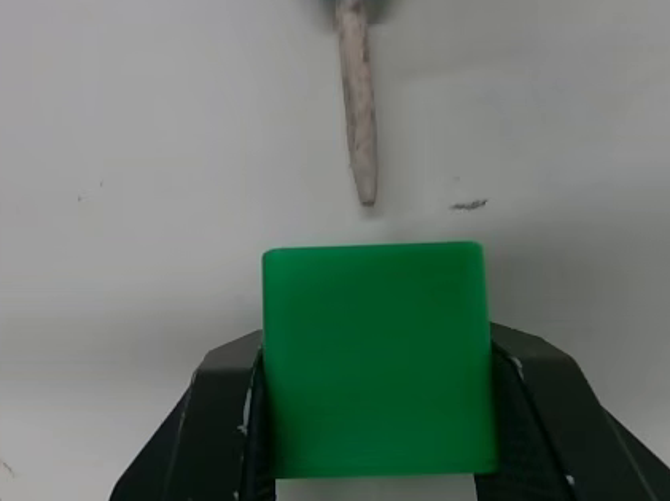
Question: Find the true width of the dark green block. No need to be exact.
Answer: 28 millimetres

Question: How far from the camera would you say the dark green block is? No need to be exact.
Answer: 78 millimetres

